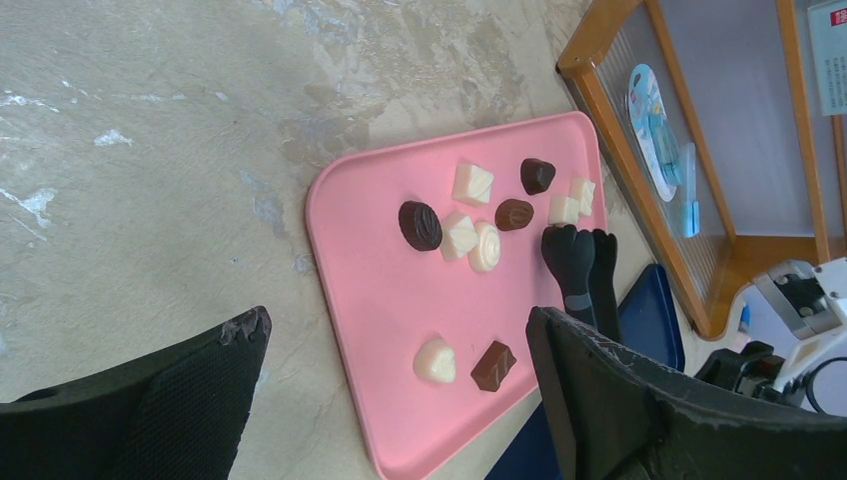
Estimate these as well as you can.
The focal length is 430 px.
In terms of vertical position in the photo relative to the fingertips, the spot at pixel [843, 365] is further down.
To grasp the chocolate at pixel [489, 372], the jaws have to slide right.
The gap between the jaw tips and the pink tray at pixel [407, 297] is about 141 mm.
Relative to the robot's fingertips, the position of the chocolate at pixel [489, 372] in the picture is lower.
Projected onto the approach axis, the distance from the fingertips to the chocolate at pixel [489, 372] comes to 66 mm.
